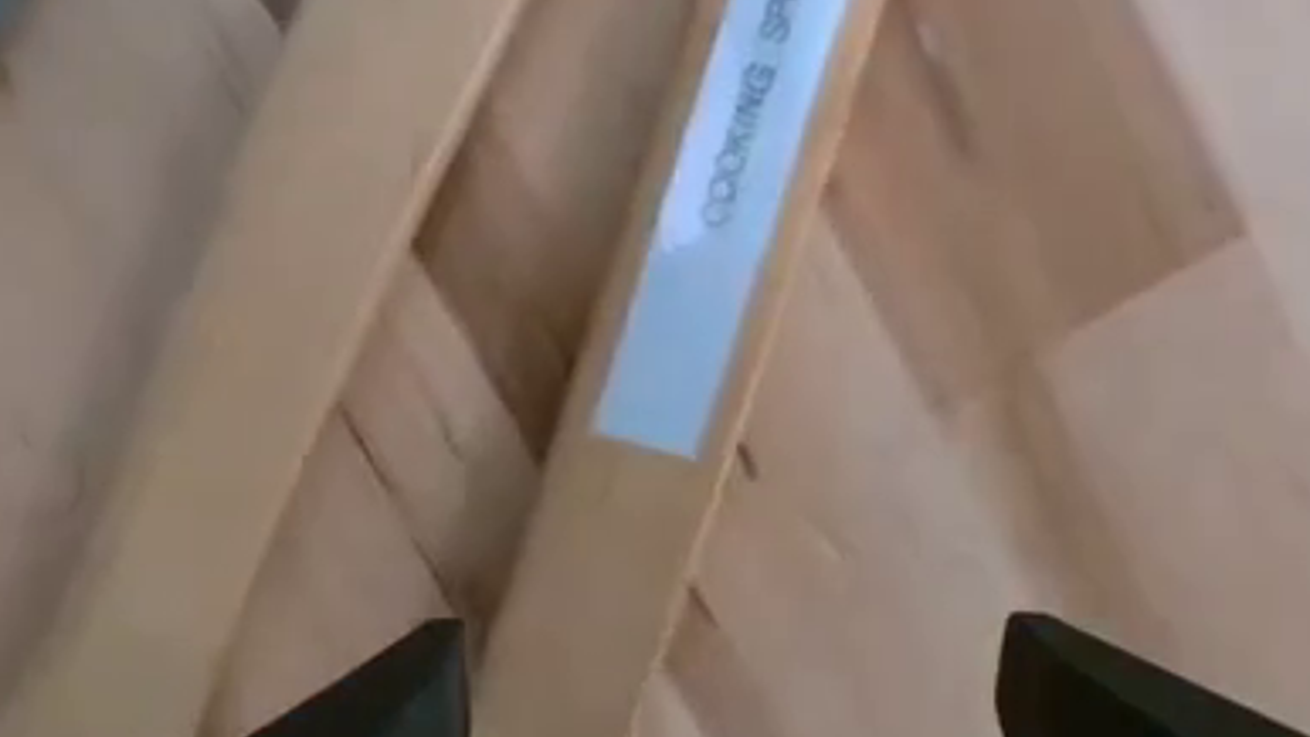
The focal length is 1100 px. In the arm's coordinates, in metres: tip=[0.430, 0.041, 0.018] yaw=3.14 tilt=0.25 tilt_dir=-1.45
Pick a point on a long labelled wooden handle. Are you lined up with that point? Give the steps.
Long labelled wooden handle: at (680, 368)
Spot straight below the gripper: (744, 589)
Offset right in the image ≈ -0.008 m
Offset up in the image ≈ 0.028 m
Image right, in the arm's axes = (cos(yaw), sin(yaw)) = (cos(3.14), sin(3.14)) = (-1.000, 0.002)
Image up, in the arm's axes = (-sin(yaw), cos(yaw)) = (-0.002, -1.000)
Move = offset right × image right + offset up × image up = -0.008 × (-1.000, 0.002) + 0.028 × (-0.002, -1.000) = (0.008, -0.028) m
Goal = tip + move = (0.430, 0.041) + (0.008, -0.028) = (0.438, 0.013) m
Distance to move = √(0.008² + (-0.028)²) = 0.029 m
Lined up (within 0.02 m)? 0.029 ≥ 0.02, so no
